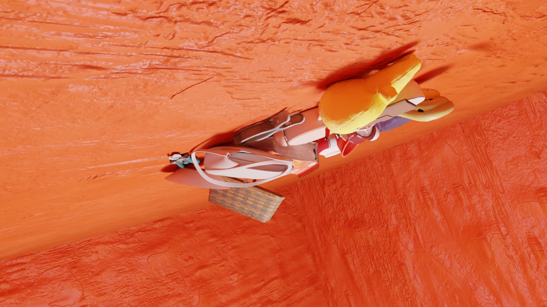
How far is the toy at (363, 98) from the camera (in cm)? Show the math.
Opposite edges: (318, 107), (420, 67)
Physical size: about 19.3 cm
Size in pixels = sqrt((420 - 318)^2 + (107 - 67)^2) = 110 px
Focal length: about 390 px
Depth = focal length * physical size / size in pixels = 390 * 19.3 / 110 = 68.4 cm
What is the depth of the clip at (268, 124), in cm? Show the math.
Opposite edges: (234, 142), (300, 113)
Physical size: about 15.4 cm
Size in pixels = sqrt((300 - 234)^2 + (142 - 113)^2) = 72 px
Depth = focal length * physical size / size in pixels = 390 * 15.4 / 72 = 83.4 cm
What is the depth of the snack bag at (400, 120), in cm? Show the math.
Opposite edges: (380, 131), (425, 98)
Physical size: about 16.6 cm
Size in pixels = sqrt((425 - 380)^2 + (131 - 98)^2) = 56 px
Depth = focal length * physical size / size in pixels = 390 * 16.6 / 56 = 115.6 cm
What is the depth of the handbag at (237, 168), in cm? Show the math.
Opposite edges: (194, 165), (293, 165)
Physical size: about 22.4 cm
Size in pixels = 293 - 194 = 99 px
Depth = focal length * physical size / size in pixels = 390 * 22.4 / 99 = 88.2 cm
